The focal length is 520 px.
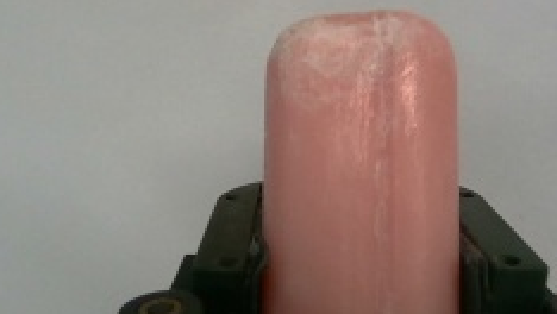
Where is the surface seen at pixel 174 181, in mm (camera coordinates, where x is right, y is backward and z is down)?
(-35, -180, 9)

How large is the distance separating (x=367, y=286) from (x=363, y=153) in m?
0.02

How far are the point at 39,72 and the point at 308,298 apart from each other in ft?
0.55

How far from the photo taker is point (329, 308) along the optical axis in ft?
0.24

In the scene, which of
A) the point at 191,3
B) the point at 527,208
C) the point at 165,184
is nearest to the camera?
the point at 527,208

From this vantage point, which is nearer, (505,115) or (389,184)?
(389,184)

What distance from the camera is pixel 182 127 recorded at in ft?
0.61

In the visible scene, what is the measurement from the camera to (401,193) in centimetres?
7.4

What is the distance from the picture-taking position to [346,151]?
7.4 centimetres

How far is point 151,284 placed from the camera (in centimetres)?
17.0

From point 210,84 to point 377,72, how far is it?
0.12 metres

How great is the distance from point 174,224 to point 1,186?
0.07m

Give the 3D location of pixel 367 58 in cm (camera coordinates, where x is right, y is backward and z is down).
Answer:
(1.3, -7.4, -1.4)

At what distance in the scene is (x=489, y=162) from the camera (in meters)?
0.17

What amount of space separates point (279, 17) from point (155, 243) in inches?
3.63

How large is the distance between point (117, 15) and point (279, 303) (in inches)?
6.34

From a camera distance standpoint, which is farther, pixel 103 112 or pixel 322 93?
pixel 103 112

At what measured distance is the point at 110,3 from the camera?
0.21 meters

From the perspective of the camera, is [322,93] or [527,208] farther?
[527,208]

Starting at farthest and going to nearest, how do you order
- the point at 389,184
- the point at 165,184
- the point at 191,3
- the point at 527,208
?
the point at 191,3, the point at 165,184, the point at 527,208, the point at 389,184

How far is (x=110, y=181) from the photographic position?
0.602 ft

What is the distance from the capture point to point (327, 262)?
74mm

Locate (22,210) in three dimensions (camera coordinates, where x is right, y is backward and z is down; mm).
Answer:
(-90, -185, 19)
